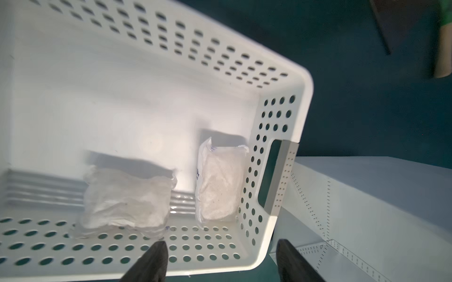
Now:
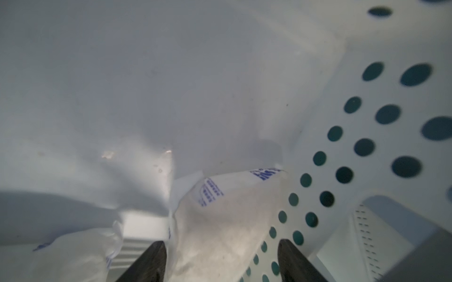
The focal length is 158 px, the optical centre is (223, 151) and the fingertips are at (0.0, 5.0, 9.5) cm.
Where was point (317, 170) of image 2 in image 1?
[258, 142]
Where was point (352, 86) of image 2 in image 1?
[262, 108]
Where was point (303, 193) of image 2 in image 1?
[255, 154]
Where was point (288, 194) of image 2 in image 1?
[250, 157]
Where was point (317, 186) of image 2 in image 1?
[258, 148]
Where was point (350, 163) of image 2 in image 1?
[265, 133]
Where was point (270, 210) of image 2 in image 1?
[240, 161]
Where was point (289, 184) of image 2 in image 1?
[250, 153]
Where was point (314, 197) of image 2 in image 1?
[258, 152]
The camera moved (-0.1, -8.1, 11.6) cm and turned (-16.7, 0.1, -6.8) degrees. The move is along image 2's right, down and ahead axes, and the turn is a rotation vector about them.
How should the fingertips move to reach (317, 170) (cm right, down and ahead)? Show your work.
In image 1: (258, 142)
Lens distortion: small
Corrected for the turn = (258, 142) rotated by (16.7, -0.1, 6.8) degrees = (263, 98)
Parallax in y = 98 - 170 = -72 px
Pixels from centre = 98 - 151 = -53 px
Depth = (focal length × move down - pixels from centre × move ahead) / parallax = (158 × (-8.1) - (-53) × 11.6) / (-72) = (-1279.8 - (-614.8)) / (-72) = -665 / (-72) = 9.2 cm
Right of the camera = (x - centre x) × depth / focal length = (317 - 223) × 9.2 / 158 = 5.5 cm
Down from the camera = (y - centre y) × depth / focal length = (170 - 151) × 9.2 / 158 = 1.1 cm
Offset = (right, down, depth) - fingertips = (5.5, 1.1, 9.2) - (0.0, 5.0, 9.5) = (5.5, -3.9, -0.3) cm
Would closing now pinch that exact spot? no
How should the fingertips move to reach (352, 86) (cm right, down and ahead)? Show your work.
In image 1: (262, 108)
Lens distortion: small
Corrected for the turn = (262, 108) rotated by (16.7, -0.1, 6.8) degrees = (275, 59)
Parallax in x = 275 - 352 = -77 px
Pixels from centre = 275 - 223 = 52 px
Depth = (focal length × move right - pixels from centre × move ahead) / parallax = (158 × (-0.1) - 52 × 11.6) / (-77) = (-15.8 - 603.2) / (-77) = -619 / (-77) = 8.0 cm
Right of the camera ≈ 6.6 cm
Down from the camera ≈ -3.1 cm
Offset = (right, down, depth) - fingertips = (6.6, -3.1, 8.0) - (0.0, 5.0, 9.5) = (6.6, -8.1, -1.5) cm
Would closing now pinch that exact spot? no
